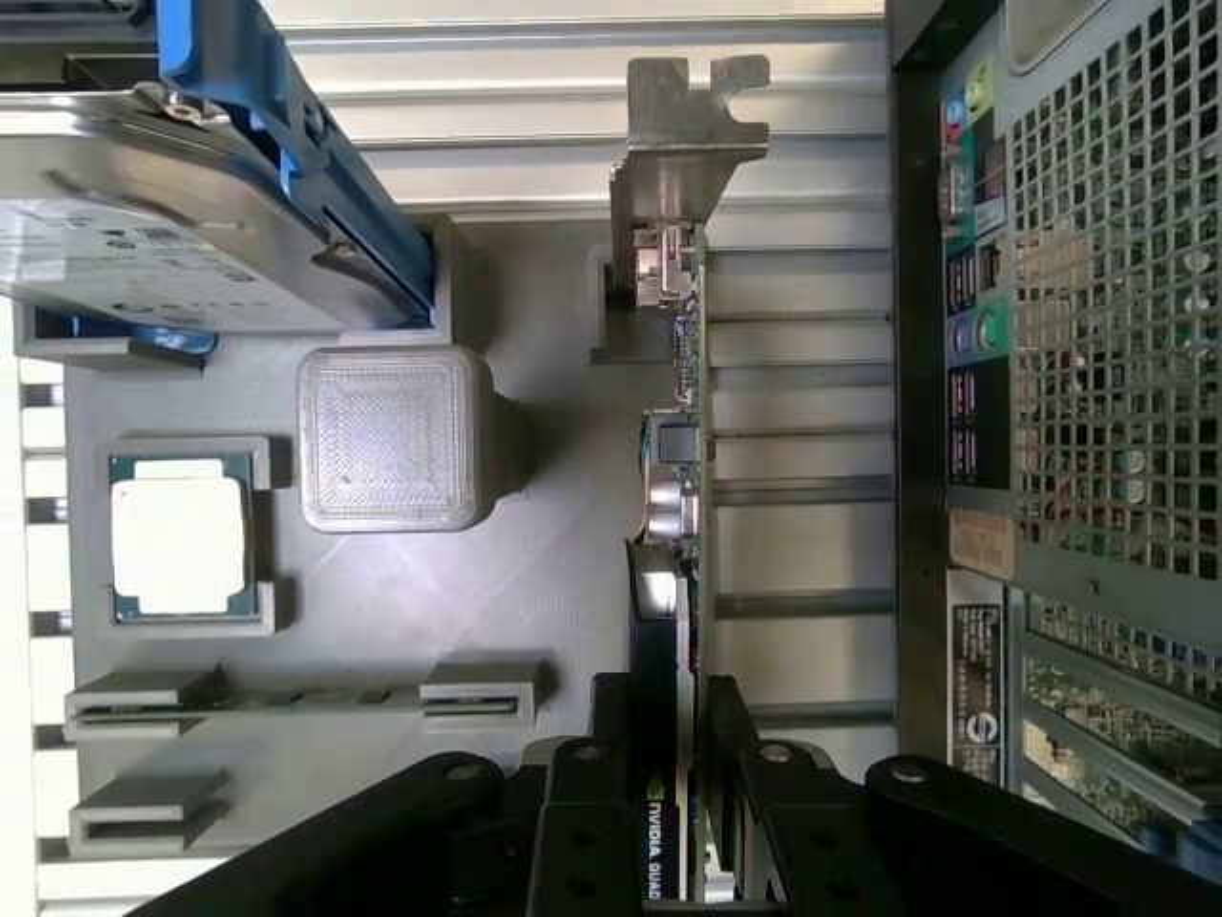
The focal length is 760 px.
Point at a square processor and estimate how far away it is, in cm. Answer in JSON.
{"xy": [182, 545], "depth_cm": 23.8}
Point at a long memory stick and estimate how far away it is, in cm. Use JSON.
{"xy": [289, 698], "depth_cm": 24.5}
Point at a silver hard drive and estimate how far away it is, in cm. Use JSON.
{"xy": [155, 213], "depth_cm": 13.7}
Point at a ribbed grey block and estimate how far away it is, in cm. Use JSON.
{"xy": [392, 440], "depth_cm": 11.5}
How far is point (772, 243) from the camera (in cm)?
25.9
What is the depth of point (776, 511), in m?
0.260
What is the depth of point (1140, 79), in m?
0.151
